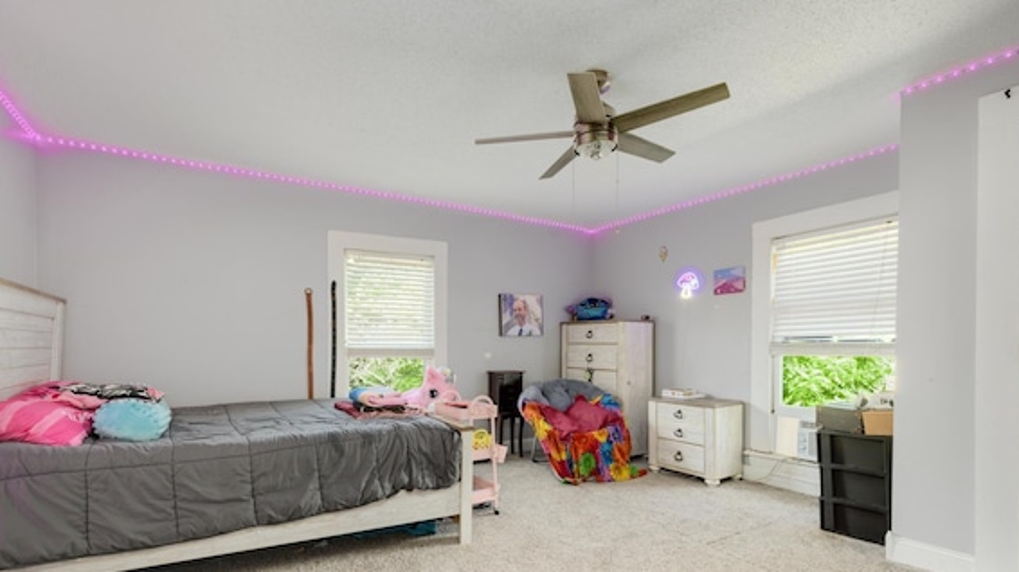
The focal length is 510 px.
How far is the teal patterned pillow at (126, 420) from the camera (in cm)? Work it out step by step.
Edge pixels: (92, 420), (171, 420)
Real size ≈ 35.6 cm
Size in the image = 171 - 92 = 79 px
Depth = focal length × real size / size in the image = 510 × 35.6 / 79 = 229.8 cm
